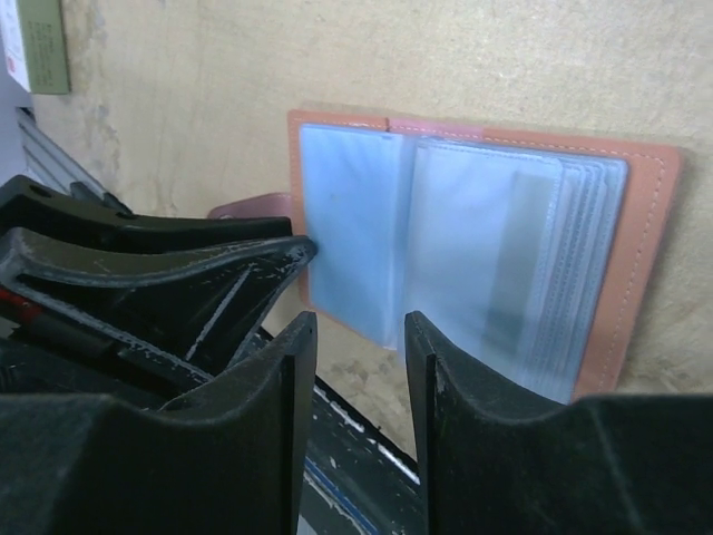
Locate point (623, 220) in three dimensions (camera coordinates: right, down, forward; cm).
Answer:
(7.8, -1.6, 13.0)

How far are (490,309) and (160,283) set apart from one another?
4.95 inches

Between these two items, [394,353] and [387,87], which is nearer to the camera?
[387,87]

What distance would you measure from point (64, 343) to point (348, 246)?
11.7 cm

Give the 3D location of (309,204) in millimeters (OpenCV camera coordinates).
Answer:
(-27, -33, 213)

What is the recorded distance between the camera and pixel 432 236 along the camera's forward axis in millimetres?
166

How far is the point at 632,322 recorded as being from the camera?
0.437 feet

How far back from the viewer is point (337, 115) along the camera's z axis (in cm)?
19.7

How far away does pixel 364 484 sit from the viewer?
9.91 inches

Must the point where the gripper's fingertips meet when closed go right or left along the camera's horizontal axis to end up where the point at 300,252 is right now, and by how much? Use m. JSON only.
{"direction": "left", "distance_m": 0.030}

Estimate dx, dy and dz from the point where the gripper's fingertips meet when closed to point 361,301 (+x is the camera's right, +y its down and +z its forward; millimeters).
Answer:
(0, -3, 58)

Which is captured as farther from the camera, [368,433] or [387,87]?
[368,433]

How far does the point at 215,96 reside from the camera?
0.846 ft

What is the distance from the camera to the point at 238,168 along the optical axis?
261 mm

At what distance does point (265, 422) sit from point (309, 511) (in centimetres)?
26.0

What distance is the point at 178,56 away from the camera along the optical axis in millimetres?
274

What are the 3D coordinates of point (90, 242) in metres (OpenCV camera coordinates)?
(-0.112, -0.013, 0.178)

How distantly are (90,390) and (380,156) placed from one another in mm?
141

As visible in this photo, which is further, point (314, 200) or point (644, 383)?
point (314, 200)

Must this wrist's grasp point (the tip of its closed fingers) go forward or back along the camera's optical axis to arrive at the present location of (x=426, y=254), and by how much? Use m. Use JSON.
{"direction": "forward", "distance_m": 0.021}

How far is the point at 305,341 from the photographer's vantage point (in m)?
0.118

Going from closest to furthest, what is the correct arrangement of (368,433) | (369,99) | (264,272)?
(369,99) < (264,272) < (368,433)

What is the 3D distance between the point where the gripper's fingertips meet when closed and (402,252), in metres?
0.043

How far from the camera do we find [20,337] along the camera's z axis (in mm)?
145

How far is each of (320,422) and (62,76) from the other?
1.330 feet

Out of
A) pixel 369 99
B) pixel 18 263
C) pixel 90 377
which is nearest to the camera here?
pixel 18 263

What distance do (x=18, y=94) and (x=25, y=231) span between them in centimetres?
56.5
